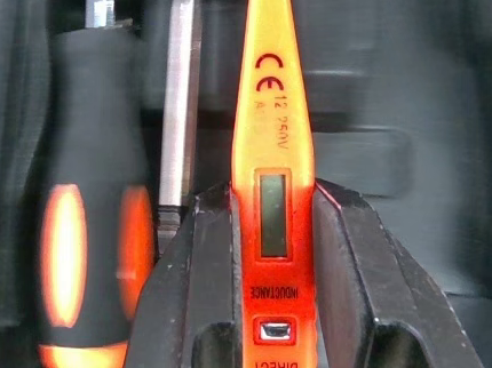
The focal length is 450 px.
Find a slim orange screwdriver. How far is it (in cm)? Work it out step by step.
Pixel: (269, 160)
Endpoints: (231, 180), (315, 180)
Apparent span = 315 - 231 = 84 px
Physical span ≈ 1.7 cm
Distance = focal length * physical span / apparent span = 450 * 1.7 / 84 = 9.1 cm
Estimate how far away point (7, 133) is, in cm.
10.0
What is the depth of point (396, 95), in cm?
12.4
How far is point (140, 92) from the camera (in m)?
0.11
